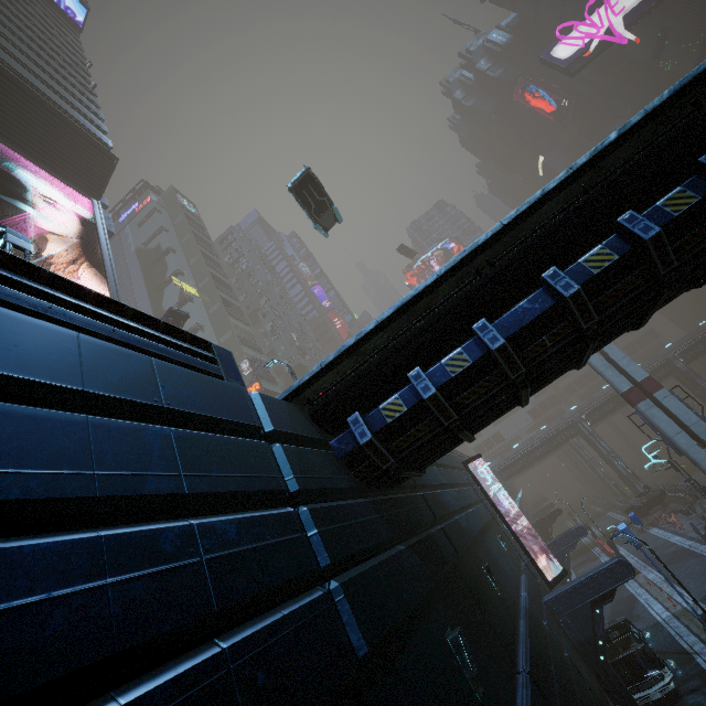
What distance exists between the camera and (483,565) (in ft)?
35.9

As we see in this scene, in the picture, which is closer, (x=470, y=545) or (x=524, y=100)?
(x=470, y=545)

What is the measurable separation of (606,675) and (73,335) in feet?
64.7

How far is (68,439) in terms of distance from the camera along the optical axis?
2.56 metres

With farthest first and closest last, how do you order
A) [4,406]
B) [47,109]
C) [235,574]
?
1. [47,109]
2. [235,574]
3. [4,406]

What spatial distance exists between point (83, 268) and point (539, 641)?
3347 cm

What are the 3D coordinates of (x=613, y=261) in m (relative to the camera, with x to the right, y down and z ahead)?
(4.00, -1.40, 5.42)

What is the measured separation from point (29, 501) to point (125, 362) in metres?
1.64

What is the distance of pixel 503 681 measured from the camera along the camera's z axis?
22.0ft

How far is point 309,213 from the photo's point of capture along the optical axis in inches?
773

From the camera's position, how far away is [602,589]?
1376 centimetres

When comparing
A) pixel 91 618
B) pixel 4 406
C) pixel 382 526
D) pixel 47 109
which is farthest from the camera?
pixel 47 109

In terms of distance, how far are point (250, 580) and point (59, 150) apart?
35943mm

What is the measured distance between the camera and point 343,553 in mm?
4574

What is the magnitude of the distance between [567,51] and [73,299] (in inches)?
2702

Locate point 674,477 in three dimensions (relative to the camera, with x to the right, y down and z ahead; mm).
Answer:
(47767, 18435, 52438)

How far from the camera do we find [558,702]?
791 cm

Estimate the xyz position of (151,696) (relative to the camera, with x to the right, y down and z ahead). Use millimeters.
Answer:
(-1146, 1956, 2010)

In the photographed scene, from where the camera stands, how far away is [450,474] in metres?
15.6

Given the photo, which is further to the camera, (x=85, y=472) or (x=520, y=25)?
(x=520, y=25)

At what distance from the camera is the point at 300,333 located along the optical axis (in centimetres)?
6675

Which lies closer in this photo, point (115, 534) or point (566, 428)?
point (115, 534)

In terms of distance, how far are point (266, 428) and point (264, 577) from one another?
7.10ft
